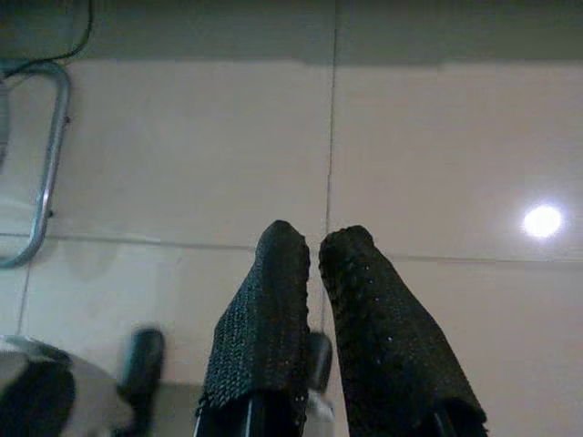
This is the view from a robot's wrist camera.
Question: Tell me whether pixel (413, 327) is closer to the camera than pixel (50, 253). True or false?
Answer: True.

Question: Estimate the depth separation of pixel (170, 41) relative to pixel (38, 371).
Answer: 521 mm.

Question: I'd like to know which is nearer the camera: pixel (420, 326) or pixel (329, 109).
Answer: Pixel (420, 326).

Question: If I'm looking through this camera, how far away is pixel (11, 318)?
Answer: 696 mm.

